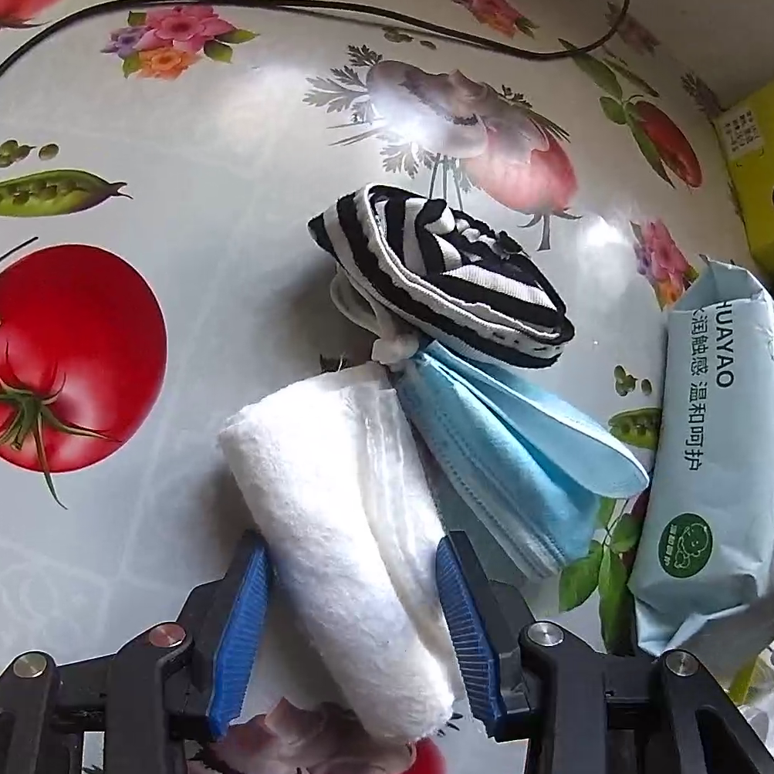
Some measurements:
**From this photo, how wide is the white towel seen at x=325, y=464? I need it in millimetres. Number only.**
45

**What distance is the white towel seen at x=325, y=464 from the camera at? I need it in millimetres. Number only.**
114

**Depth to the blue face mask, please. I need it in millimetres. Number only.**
126

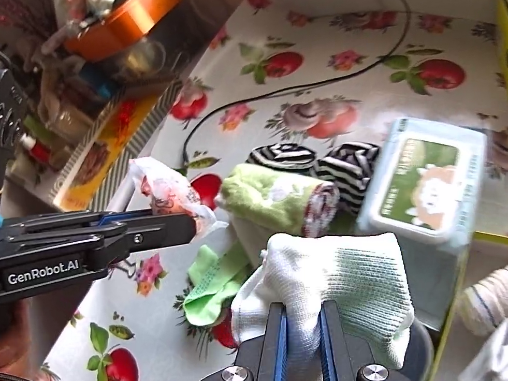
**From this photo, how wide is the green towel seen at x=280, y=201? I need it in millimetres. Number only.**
55

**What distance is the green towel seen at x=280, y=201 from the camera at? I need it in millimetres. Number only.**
273

